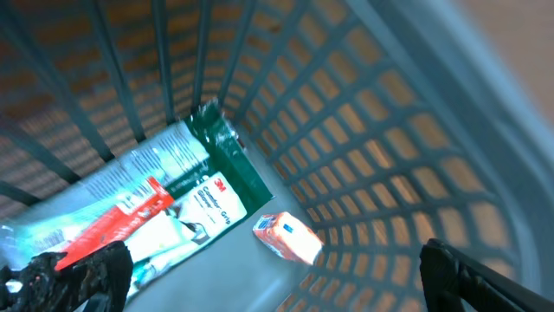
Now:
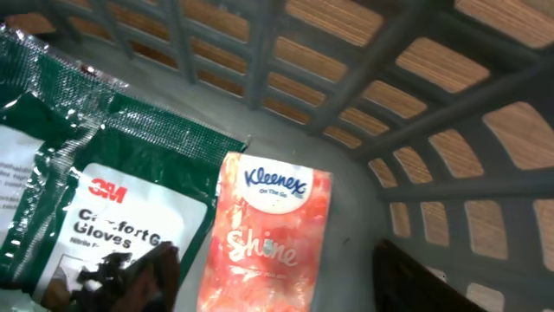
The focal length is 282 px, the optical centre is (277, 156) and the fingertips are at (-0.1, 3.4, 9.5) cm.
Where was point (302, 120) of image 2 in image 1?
[301, 200]
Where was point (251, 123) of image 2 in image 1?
[279, 190]
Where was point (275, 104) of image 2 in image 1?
[295, 189]
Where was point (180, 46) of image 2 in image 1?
[277, 153]
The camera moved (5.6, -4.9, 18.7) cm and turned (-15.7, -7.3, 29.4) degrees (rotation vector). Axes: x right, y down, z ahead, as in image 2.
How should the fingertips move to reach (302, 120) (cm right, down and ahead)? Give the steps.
Same point in image 1: (301, 200)
Lens distortion: small
Without the rotation = (301, 200) rotated by (15.7, 7.3, -29.4) degrees = (336, 98)
Disparity in x = 336 - 302 = 34 px
Pixels from centre = 336 - 277 = 59 px
Depth = (focal length · move right - pixels from centre · move ahead) / disparity = (282 · 5.6 - 59 · 18.7) / 34 = (1579.2 - 1103.3) / 34 = 475.9 / 34 = 14.0 cm
Right of the camera = (x - centre x) · depth / focal length = (302 - 277) · 14.0 / 282 = 1.2 cm
Down from the camera = (y - centre y) · depth / focal length = (120 - 156) · 14.0 / 282 = -1.8 cm
From the fingertips = (right, down, depth) - fingertips = (1.2, -1.8, 14.0) - (-0.1, 3.4, 9.5) = (1.3, -5.2, 4.5) cm
If I closed now, would that point be between the fingertips? no
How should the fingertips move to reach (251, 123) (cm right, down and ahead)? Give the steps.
Same point in image 1: (279, 190)
Lens distortion: small
Without the rotation = (279, 190) rotated by (15.7, 7.3, -29.4) degrees = (311, 101)
Disparity in x = 311 - 251 = 60 px
Pixels from centre = 311 - 277 = 34 px
Depth = (focal length · move right - pixels from centre · move ahead) / disparity = (282 · 5.6 - 34 · 18.7) / 60 = (1579.2 - 635.8) / 60 = 943.4 / 60 = 15.7 cm
Right of the camera = (x - centre x) · depth / focal length = (251 - 277) · 15.7 / 282 = -1.4 cm
Down from the camera = (y - centre y) · depth / focal length = (123 - 156) · 15.7 / 282 = -1.8 cm
From the fingertips = (right, down, depth) - fingertips = (-1.4, -1.8, 15.7) - (-0.1, 3.4, 9.5) = (-1.3, -5.2, 6.2) cm
If I closed now, would that point be between the fingertips? no
